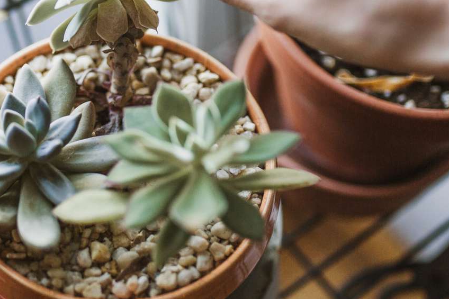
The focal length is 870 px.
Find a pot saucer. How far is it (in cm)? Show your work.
Pixel: (304, 157)
Endpoints: (234, 69), (396, 208)
Size in pixels = sqrt((396 - 234)**2 + (208 - 69)**2) = 213 px
Actual size ~ 11.4 cm
Distance = focal length * actual size / size in pixels = 870 * 11.4 / 213 = 46.6 cm
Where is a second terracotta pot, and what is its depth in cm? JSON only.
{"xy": [368, 120], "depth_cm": 39.1}
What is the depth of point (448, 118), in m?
0.374
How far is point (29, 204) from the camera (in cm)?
30.5
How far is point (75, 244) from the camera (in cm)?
32.6
